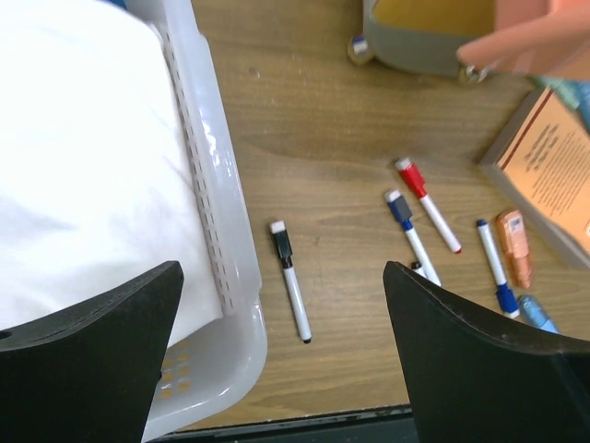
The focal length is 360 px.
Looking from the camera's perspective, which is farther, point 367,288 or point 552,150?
point 552,150

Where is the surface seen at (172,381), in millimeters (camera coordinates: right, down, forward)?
(-74, 93, 214)

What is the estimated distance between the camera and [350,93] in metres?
0.325

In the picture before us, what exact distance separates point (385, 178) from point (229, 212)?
18.9 centimetres

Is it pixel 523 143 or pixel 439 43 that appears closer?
pixel 439 43

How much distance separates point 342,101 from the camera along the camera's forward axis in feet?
1.061

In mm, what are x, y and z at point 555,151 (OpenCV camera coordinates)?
(265, -76, 366)

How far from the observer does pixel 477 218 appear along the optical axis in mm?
370

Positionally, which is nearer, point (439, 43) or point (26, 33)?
point (26, 33)

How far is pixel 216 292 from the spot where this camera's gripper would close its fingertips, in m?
0.082

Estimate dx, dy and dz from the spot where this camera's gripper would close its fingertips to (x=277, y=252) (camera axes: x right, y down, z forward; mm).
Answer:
(-11, 4, 159)

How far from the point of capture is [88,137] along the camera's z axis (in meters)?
0.176

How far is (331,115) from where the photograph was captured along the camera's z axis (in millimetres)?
321

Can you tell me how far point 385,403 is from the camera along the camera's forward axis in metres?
0.354

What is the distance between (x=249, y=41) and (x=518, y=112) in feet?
0.919

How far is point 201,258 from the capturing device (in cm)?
21.1

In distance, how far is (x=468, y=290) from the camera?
1.222ft

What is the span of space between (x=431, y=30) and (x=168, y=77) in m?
0.170

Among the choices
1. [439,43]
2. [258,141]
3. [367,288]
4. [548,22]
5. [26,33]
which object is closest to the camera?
[548,22]

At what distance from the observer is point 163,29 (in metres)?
0.194

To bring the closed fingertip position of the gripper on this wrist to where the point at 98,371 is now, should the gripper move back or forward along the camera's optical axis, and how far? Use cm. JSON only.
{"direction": "back", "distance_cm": 6.1}

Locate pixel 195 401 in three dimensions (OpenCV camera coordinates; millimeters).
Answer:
(-57, 99, 202)

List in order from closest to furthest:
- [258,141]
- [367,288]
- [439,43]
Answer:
[439,43] → [258,141] → [367,288]

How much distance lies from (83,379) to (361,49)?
0.309 m

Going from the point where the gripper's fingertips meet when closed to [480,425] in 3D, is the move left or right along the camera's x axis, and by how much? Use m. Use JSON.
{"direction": "right", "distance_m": 0.045}

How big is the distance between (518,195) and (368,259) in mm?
170

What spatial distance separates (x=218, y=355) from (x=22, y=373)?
16.2 cm
